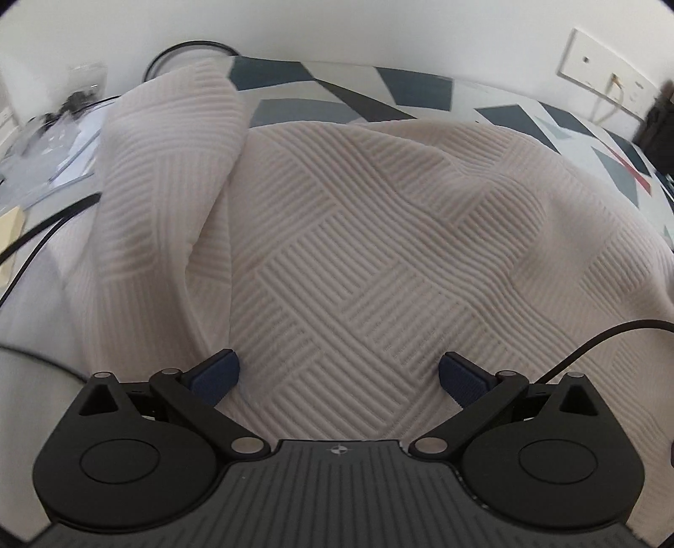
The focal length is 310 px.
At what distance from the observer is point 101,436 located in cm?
5.2

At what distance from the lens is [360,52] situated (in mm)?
326

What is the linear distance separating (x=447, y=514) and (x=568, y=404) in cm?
6.2

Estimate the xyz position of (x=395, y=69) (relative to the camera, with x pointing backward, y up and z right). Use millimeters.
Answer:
(-343, 275, 74)

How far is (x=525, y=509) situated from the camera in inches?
1.49

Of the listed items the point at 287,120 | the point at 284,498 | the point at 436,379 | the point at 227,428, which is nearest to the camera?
the point at 284,498

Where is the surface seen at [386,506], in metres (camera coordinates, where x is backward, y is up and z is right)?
(-0.045, -0.040, 0.008)

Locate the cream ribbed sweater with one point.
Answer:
(358,253)

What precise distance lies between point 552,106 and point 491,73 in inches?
5.34

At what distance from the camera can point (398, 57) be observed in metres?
0.339

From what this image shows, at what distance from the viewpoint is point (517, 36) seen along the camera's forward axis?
28.2 cm

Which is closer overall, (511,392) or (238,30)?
(511,392)

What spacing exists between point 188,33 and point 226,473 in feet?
1.448

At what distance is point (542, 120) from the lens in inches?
12.62

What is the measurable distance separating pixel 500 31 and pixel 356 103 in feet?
0.834

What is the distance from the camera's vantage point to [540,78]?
1.093ft

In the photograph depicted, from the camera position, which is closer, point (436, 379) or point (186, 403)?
point (186, 403)

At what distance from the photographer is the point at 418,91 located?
12.09 inches
